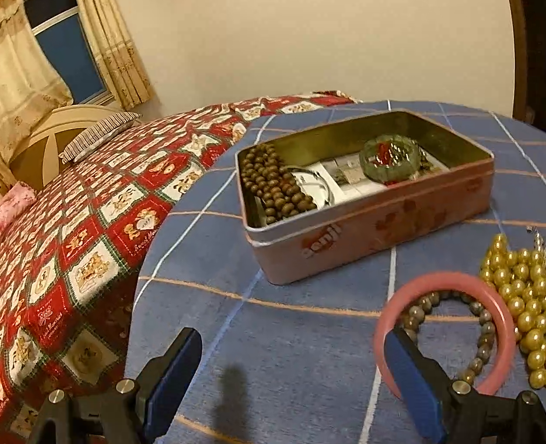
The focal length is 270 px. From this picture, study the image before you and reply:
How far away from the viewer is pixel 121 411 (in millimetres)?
52

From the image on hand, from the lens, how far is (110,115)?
66.57 inches

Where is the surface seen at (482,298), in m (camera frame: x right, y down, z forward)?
(0.112, 0.037, 0.107)

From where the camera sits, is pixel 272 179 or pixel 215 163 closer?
pixel 272 179

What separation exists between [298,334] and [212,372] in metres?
0.05

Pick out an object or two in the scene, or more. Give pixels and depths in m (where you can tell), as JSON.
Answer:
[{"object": "bed", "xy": [71, 228], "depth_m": 0.386}, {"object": "green bangle", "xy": [390, 161]}, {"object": "tin", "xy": [359, 237], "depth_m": 0.164}, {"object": "grey bead bracelet", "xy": [486, 329]}, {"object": "pink bangle", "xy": [503, 307]}, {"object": "tabletop", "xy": [289, 350], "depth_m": 0.131}]

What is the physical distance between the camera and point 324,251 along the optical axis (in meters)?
0.17

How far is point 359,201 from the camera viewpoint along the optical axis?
0.497 feet

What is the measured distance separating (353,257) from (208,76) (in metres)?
2.34

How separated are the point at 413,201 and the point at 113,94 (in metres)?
2.30

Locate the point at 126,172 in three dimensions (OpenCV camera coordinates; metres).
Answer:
(-0.327, -0.119, 0.530)

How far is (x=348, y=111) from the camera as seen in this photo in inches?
15.64

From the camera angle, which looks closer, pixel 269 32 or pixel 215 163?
pixel 215 163

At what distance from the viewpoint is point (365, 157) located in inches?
9.81

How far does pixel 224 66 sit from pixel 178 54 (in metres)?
0.61

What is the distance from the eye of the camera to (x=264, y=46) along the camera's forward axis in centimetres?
152.4

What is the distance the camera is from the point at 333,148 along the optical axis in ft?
0.95
